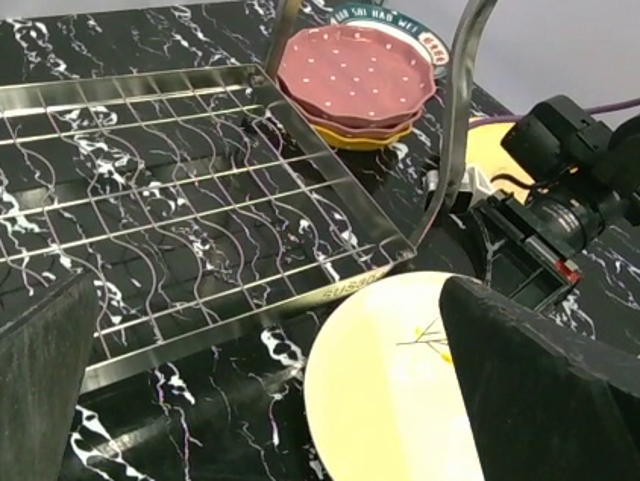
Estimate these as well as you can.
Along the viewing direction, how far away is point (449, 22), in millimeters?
approximately 971 millimeters

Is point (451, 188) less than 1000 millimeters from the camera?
yep

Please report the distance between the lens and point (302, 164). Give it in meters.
approximately 0.662 meters

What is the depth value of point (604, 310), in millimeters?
approximately 660 millimeters

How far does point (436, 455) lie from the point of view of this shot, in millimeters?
approximately 446 millimeters

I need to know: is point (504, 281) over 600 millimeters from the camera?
nope

